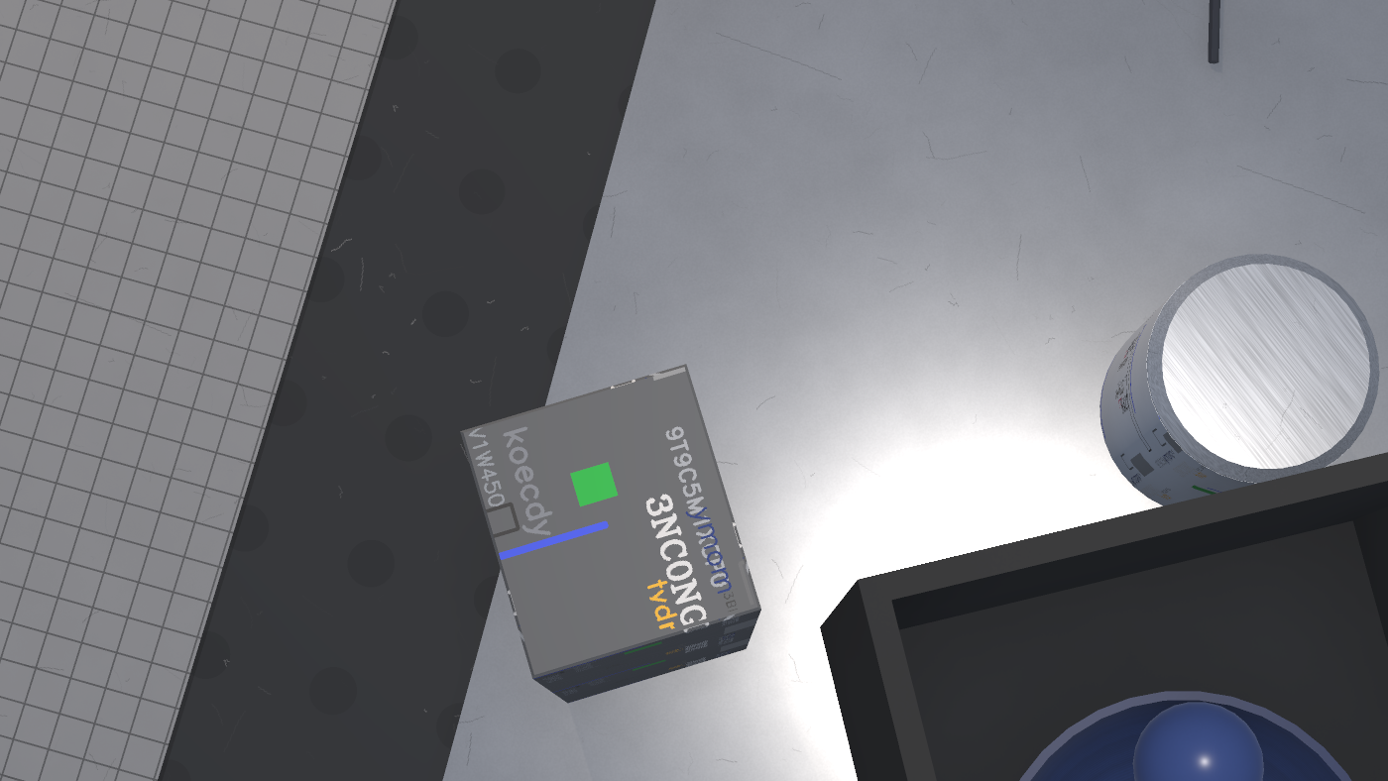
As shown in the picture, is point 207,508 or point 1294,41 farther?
point 207,508

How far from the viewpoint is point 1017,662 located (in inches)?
37.50

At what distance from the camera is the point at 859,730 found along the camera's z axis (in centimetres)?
88.1

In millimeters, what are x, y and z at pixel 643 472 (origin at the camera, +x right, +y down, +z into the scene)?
(-14, 23, 749)

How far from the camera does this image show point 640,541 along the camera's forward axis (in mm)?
746

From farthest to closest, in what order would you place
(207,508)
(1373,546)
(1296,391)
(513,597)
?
(207,508), (1373,546), (1296,391), (513,597)

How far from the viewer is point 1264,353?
2.822 feet

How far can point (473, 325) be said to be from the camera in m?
0.974

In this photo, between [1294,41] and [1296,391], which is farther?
[1294,41]

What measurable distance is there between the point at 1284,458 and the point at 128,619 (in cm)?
99.0

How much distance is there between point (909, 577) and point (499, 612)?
0.834ft

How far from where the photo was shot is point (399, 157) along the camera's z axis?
0.983m

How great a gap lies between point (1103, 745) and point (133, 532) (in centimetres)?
90.3

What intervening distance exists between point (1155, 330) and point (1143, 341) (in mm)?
17

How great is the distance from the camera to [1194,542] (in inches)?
32.79

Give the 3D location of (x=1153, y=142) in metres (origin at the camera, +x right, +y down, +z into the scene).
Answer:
(0.167, -0.090, 0.983)

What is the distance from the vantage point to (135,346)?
1703 mm
